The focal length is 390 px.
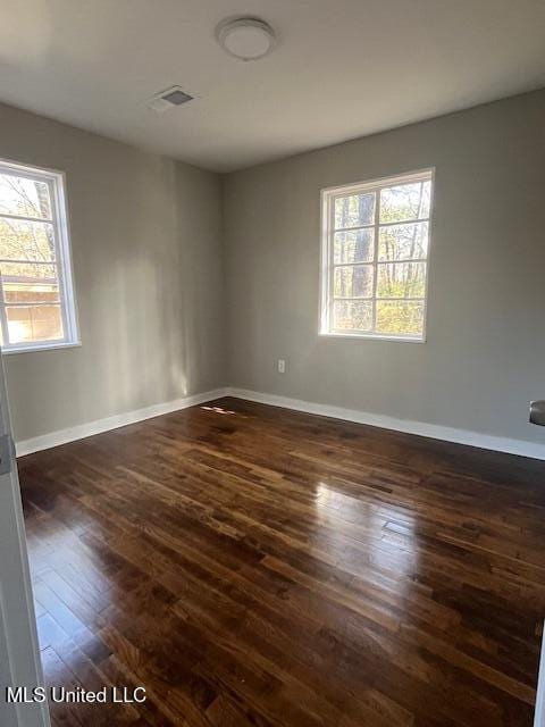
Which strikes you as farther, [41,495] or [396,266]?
[396,266]

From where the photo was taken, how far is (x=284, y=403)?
4.51 metres

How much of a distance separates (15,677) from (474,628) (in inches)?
60.1

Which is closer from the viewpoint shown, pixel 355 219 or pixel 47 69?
pixel 47 69

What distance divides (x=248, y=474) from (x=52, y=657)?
5.09ft

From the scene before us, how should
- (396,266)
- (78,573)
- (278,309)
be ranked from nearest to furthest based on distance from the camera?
1. (78,573)
2. (396,266)
3. (278,309)

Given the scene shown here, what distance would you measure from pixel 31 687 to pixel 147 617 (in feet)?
3.06

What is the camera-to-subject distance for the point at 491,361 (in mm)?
3160

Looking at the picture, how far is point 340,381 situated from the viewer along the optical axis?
404cm

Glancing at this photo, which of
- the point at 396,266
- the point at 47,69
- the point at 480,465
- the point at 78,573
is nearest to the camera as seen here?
the point at 78,573

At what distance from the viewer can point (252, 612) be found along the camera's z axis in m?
1.57

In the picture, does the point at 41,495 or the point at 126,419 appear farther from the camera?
the point at 126,419

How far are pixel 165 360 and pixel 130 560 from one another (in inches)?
104

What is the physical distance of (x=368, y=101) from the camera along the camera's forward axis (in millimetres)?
2887

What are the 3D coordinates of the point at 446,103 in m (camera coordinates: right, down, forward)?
(1.30, -1.94, 2.94)

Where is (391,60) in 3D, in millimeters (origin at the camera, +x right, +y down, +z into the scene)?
(712, -1817, 2365)

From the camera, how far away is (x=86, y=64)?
2.39 m

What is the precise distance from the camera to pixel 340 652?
139cm

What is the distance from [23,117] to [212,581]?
3502mm

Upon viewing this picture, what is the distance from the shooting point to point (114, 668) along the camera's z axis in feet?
4.39

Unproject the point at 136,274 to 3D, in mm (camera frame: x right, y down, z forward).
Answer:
(-1343, -882, 3898)

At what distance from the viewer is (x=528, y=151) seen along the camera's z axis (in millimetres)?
2836

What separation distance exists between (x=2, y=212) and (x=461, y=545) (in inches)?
150
